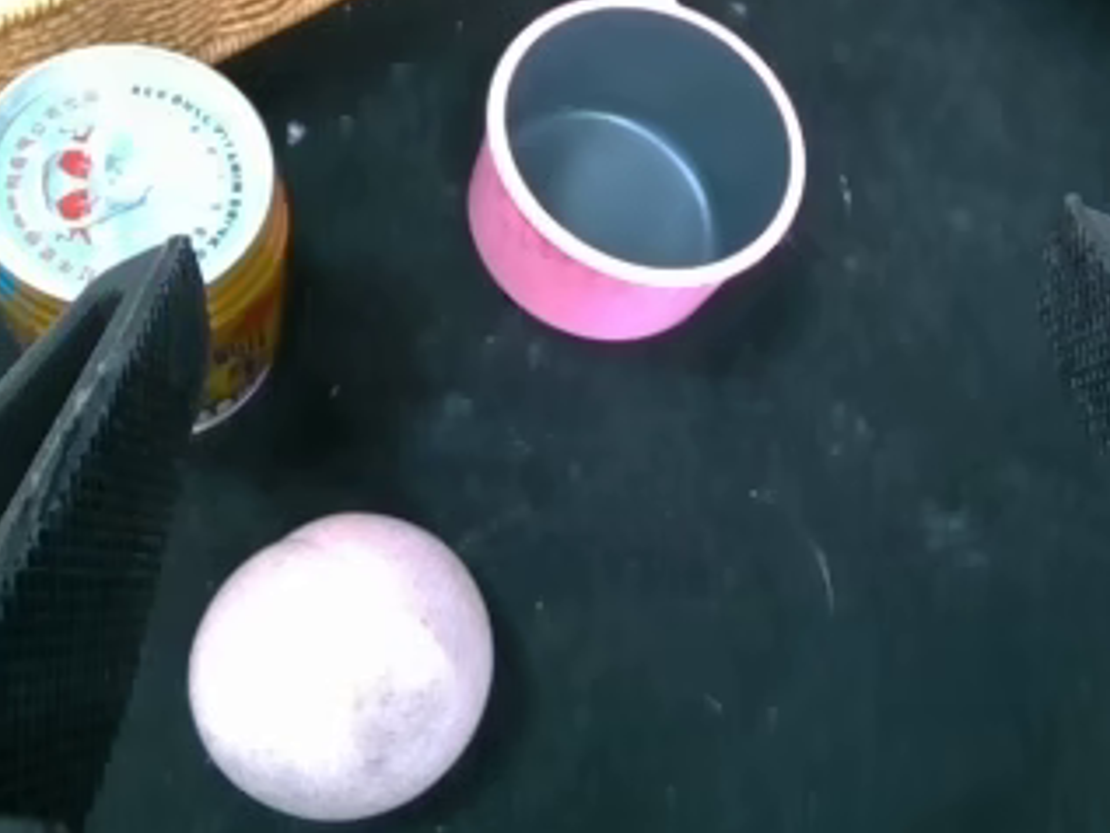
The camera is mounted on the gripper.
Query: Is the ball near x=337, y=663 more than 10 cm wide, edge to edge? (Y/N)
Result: N
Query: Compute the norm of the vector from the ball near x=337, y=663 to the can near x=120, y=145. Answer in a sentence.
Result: The Euclidean distance from the ball near x=337, y=663 to the can near x=120, y=145 measures 11.8 cm.
